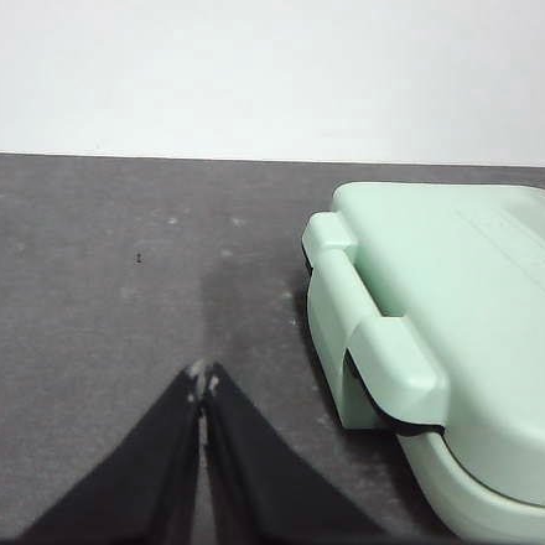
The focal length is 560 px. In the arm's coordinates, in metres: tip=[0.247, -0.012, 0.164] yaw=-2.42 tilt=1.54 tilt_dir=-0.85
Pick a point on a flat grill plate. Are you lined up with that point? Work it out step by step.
Flat grill plate: at (466, 323)
Going straight down, the gripper lands: below the image
Error right in the image ≈ 0.115 m
Error up in the image ≈ 0.113 m
Image right, in the arm's axes = (cos(yaw), sin(yaw)) = (cos(-2.42), sin(-2.42)) = (-0.751, -0.661)
Image up, in the arm's axes = (-sin(yaw), cos(yaw)) = (0.661, -0.751)
Move = error right × image right + error up × image up = 0.115 × (-0.751, -0.661) + 0.113 × (0.661, -0.751) = (-0.012, -0.161) m
New position = tip + move = (0.247, -0.012) + (-0.012, -0.161) = (0.235, -0.173) m
Distance to move = √((-0.012)² + (-0.161)²) = 0.161 m
Lined up (within 0.02 m)? 0.161 ≥ 0.02, so no
